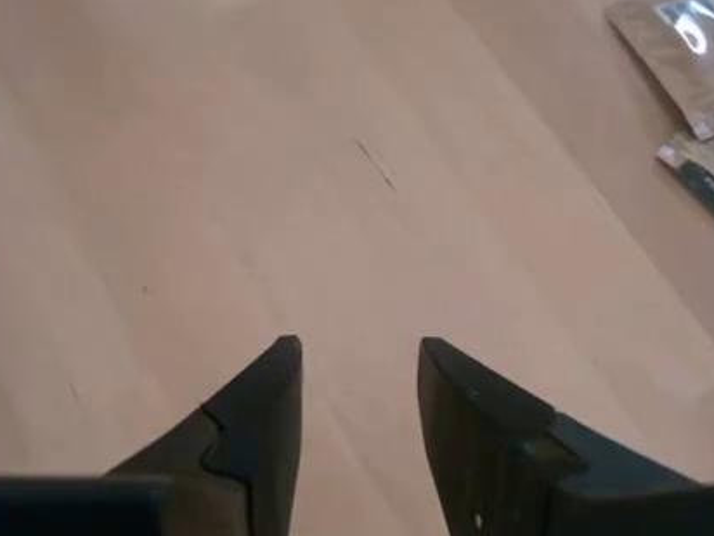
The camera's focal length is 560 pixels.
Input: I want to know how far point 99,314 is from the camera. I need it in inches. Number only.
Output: 7.9
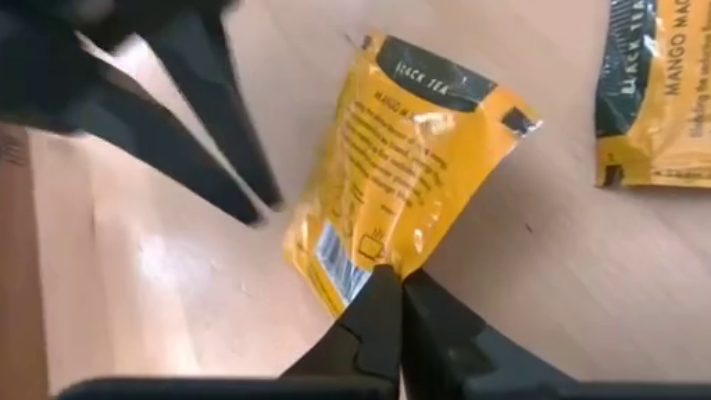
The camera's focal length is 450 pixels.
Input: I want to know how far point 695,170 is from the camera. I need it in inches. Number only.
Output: 3.3
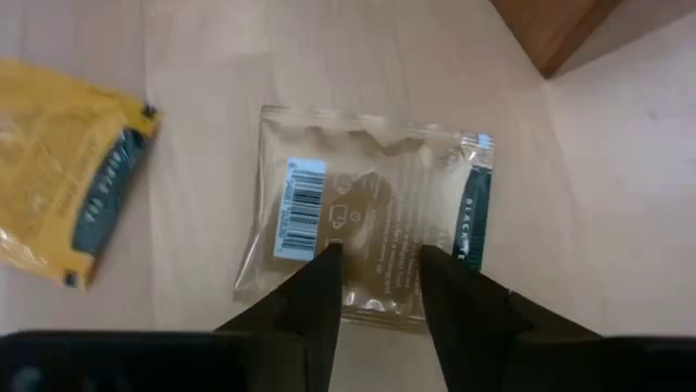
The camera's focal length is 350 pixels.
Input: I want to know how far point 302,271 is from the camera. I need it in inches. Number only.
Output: 3.2
